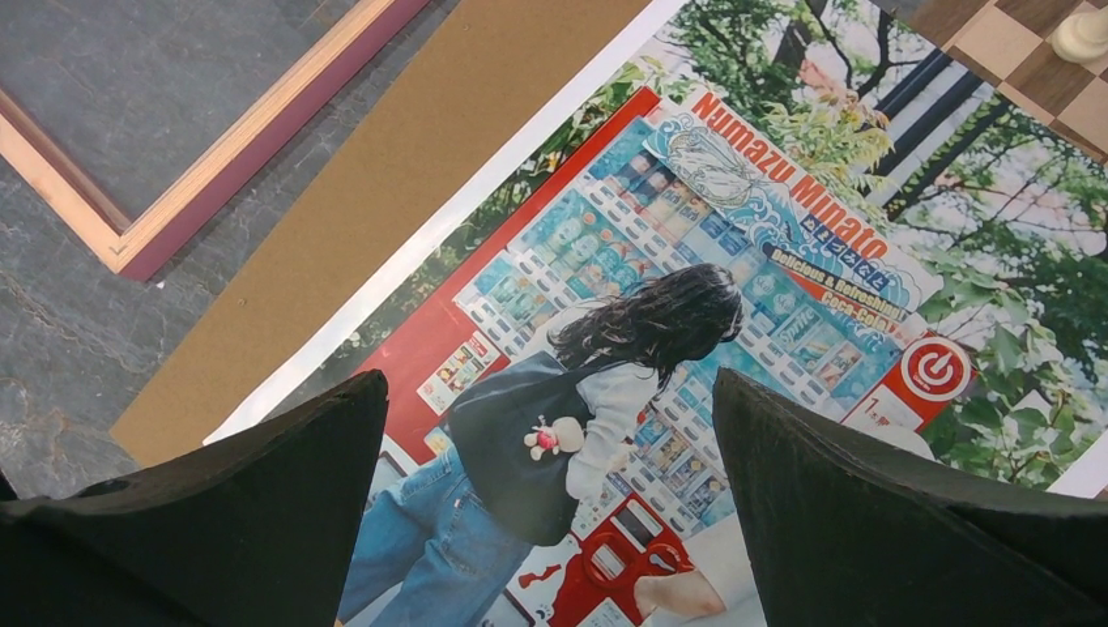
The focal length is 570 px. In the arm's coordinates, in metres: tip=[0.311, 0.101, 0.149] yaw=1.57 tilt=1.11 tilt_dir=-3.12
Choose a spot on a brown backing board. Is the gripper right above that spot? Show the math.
Brown backing board: at (459, 103)
Where the gripper would land: (562, 408)
Gap right in the image ≈ -0.054 m
Gap up in the image ≈ 0.161 m
Image right, in the arm's axes = (cos(yaw), sin(yaw)) = (cos(1.57), sin(1.57)) = (0.001, 1.000)
Image up, in the arm's axes = (-sin(yaw), cos(yaw)) = (-1.000, 0.001)
Move = gap right × image right + gap up × image up = -0.054 × (0.001, 1.000) + 0.161 × (-1.000, 0.001) = (-0.161, -0.054) m
Target = tip + move = (0.311, 0.101) + (-0.161, -0.054) = (0.150, 0.047) m
Distance to move = √((-0.161)² + (-0.054)²) = 0.170 m
Lined up (within 0.02 m)? 0.170 ≥ 0.02, so no
